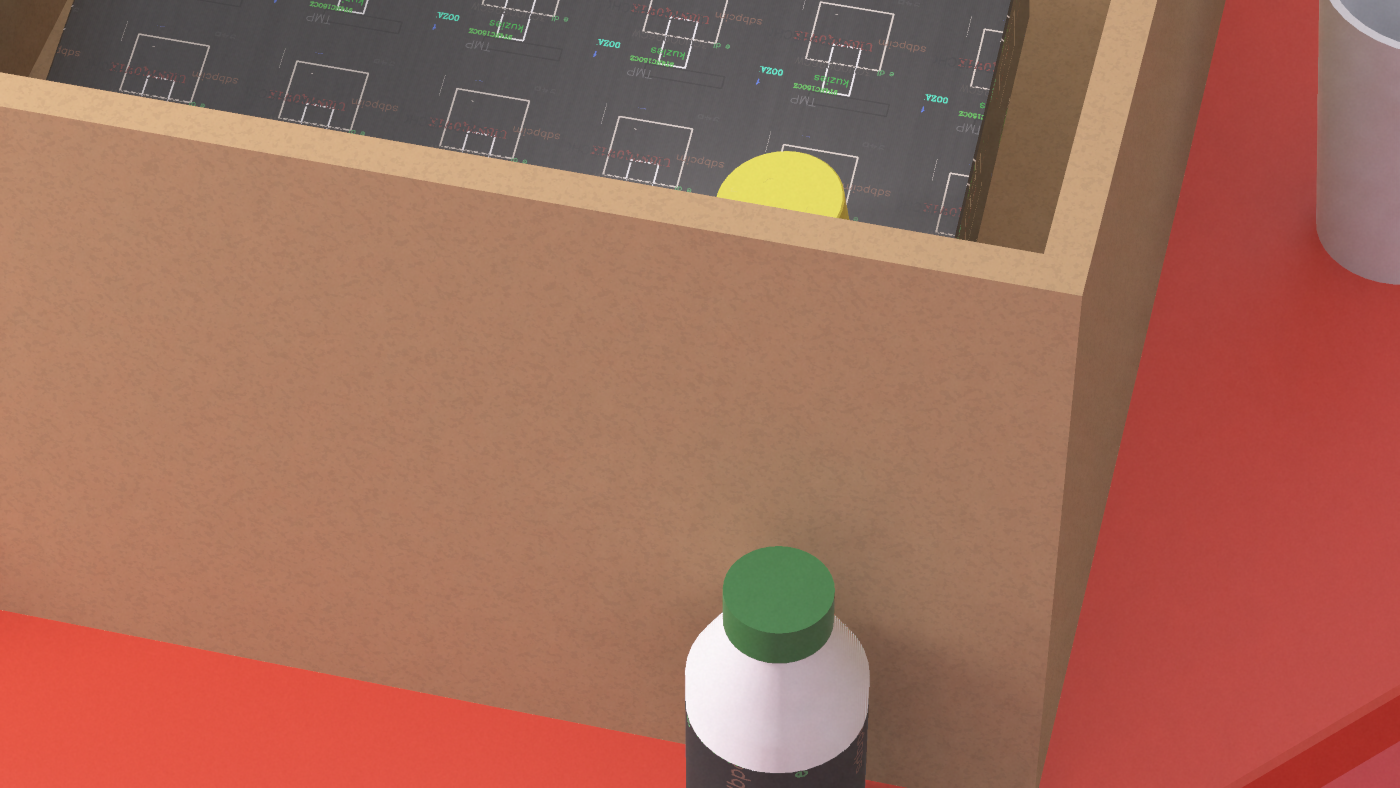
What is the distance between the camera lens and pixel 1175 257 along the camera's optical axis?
135.3 centimetres

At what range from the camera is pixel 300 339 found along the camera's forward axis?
1.13 metres

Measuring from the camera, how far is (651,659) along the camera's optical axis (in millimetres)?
1196

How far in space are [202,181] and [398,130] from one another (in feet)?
0.66

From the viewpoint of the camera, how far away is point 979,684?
116.8 cm

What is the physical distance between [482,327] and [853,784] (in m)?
0.17

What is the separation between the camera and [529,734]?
1225 millimetres

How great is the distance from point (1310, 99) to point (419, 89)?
1.027 ft

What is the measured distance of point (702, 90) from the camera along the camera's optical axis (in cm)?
128.5

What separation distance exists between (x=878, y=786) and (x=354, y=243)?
24.1 cm

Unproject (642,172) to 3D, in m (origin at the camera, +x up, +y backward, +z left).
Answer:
(0.068, -1.274, 0.018)

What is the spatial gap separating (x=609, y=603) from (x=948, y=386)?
0.493 ft

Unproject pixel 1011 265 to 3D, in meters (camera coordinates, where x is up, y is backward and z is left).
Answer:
(0.032, -1.048, -0.079)

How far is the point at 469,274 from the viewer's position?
1092mm

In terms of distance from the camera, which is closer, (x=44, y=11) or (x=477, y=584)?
(x=477, y=584)

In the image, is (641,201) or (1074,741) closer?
(641,201)

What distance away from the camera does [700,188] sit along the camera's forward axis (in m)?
1.27

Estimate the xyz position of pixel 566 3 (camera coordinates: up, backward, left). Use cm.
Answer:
(12.3, -130.3, 4.2)

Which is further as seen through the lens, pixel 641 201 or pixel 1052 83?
pixel 1052 83

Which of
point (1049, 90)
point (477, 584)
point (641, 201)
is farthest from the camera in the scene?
point (1049, 90)

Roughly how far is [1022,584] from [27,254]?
285 mm

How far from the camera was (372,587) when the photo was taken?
3.948 ft

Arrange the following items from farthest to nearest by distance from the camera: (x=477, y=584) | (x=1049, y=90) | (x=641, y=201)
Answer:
(x=1049, y=90), (x=477, y=584), (x=641, y=201)
